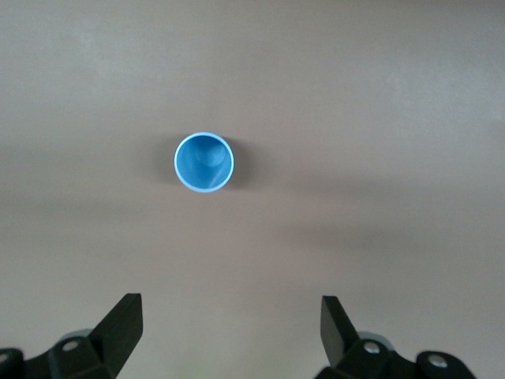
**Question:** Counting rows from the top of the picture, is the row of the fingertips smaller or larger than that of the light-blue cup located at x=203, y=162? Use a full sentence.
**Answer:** The row number is larger for the fingertips.

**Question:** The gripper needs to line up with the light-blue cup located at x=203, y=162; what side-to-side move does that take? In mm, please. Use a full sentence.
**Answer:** To be in line with the light-blue cup located at x=203, y=162, the fingertips should slide 70 millimeters left.

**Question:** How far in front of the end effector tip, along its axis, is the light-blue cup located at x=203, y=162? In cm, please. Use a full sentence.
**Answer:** Projected onto the approach axis, the distance from the fingertips to the light-blue cup located at x=203, y=162 comes to 35.4 centimeters.

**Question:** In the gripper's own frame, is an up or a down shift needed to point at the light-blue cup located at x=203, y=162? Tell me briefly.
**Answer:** The gripper should go up.

